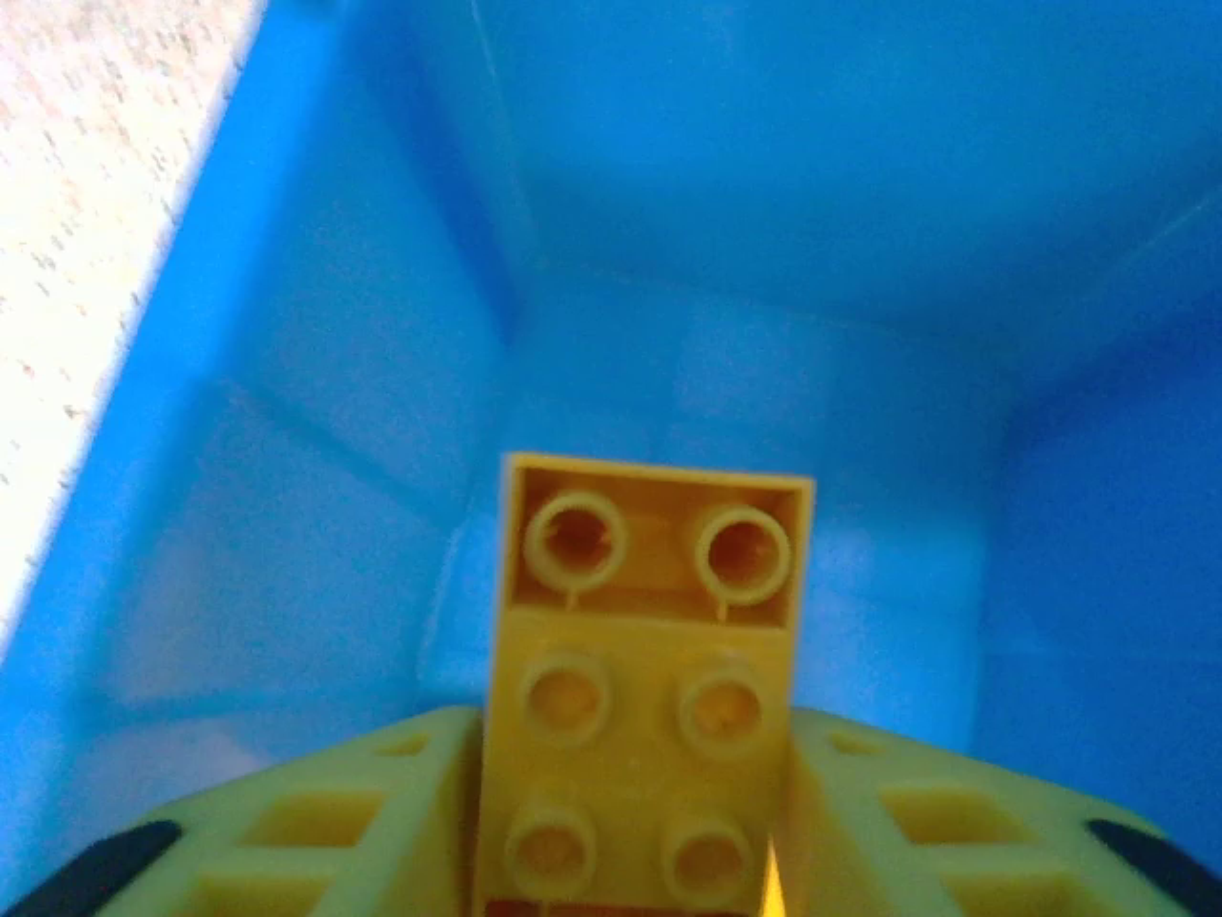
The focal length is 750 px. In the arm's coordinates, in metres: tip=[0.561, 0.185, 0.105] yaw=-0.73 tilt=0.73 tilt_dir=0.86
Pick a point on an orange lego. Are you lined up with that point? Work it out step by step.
Orange lego: at (650, 652)
Where the gripper would land if it went straight down: (624, 743)
Error right in the picture ≈ 0.003 m
Error up in the picture ≈ 0.010 m
Picture right, in the arm's axes = (cos(yaw), sin(yaw)) = (cos(-0.73), sin(-0.73)) = (0.745, -0.667)
Picture up, in the arm's axes = (-sin(yaw), cos(yaw)) = (0.667, 0.745)
Move = error right × picture right + error up × picture up = 0.003 × (0.745, -0.667) + 0.010 × (0.667, 0.745) = (0.009, 0.005) m
Target = tip + move = (0.561, 0.185) + (0.009, 0.005) = (0.570, 0.190) m
Length of the move = √(0.009² + 0.005²) = 0.010 m
Lined up (within 0.02 m)? 0.010 < 0.02, so yes
